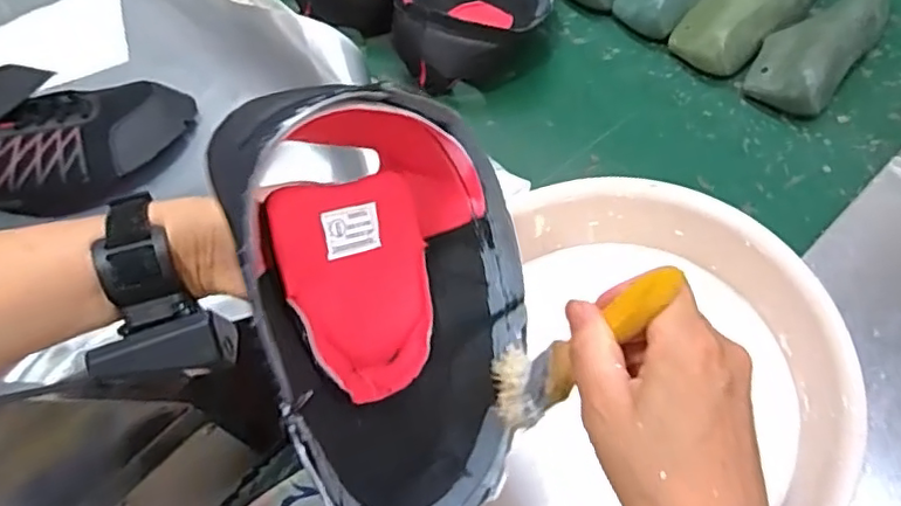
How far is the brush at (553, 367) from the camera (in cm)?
33.3
